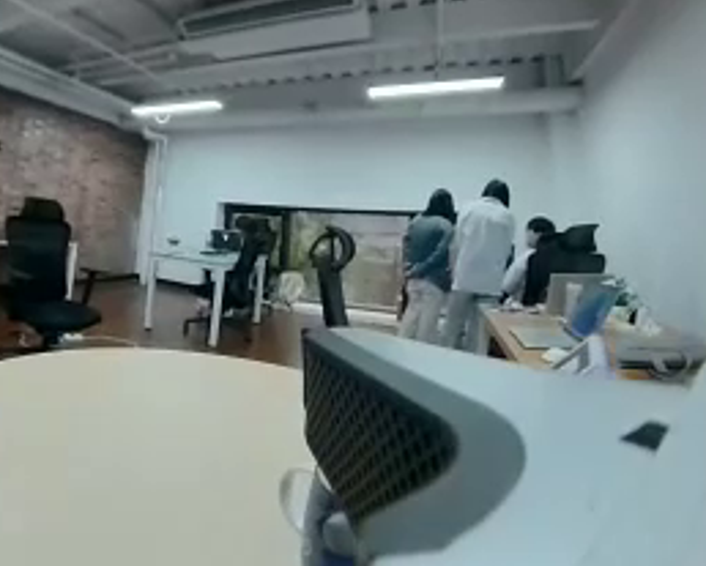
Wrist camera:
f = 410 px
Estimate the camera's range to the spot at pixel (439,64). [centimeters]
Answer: 387.6 centimeters.
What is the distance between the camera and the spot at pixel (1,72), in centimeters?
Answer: 286.7 centimeters.
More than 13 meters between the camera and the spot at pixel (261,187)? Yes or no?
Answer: No.
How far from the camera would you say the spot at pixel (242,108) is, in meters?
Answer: 5.209 meters.
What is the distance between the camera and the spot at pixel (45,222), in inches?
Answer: 89.0 inches.
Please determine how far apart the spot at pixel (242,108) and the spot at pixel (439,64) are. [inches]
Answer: 106.8 inches.
